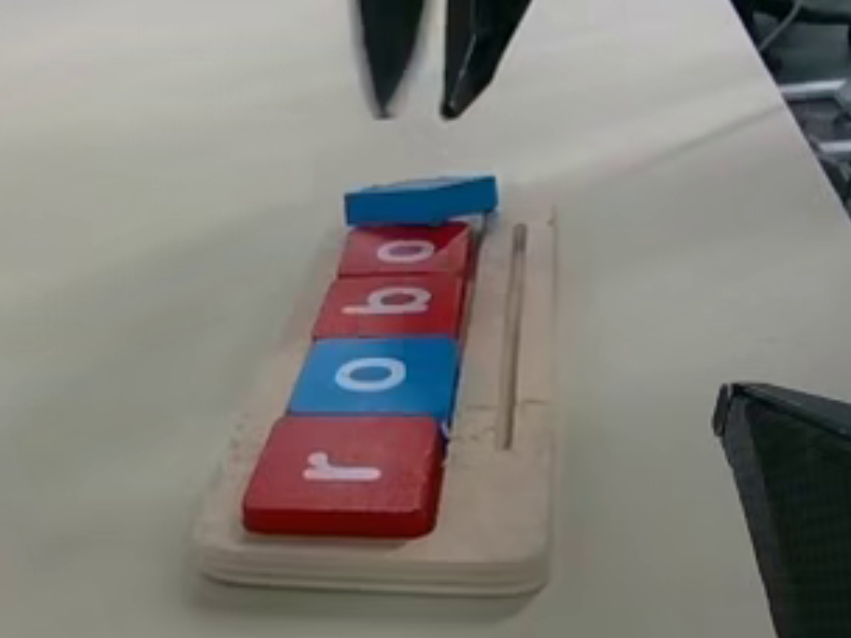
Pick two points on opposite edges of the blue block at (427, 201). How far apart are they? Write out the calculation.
Real size ≈ 4.0 cm
Edges: (345, 204), (496, 199)
Apparent size = sqrt((496 - 345)^2 + (204 - 199)^2) = 151 px
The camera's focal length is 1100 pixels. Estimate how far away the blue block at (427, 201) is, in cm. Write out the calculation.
Distance from the camera = focal length * real size / apparent size = 1100 * 4.0 / 151 = 29.1 cm
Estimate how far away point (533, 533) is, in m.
0.180
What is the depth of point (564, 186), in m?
0.312
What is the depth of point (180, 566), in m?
0.199
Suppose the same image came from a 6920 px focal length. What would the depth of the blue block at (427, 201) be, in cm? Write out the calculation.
Distance from the camera = focal length * real size / apparent size = 6920 * 4.0 / 151 = 183.3 cm
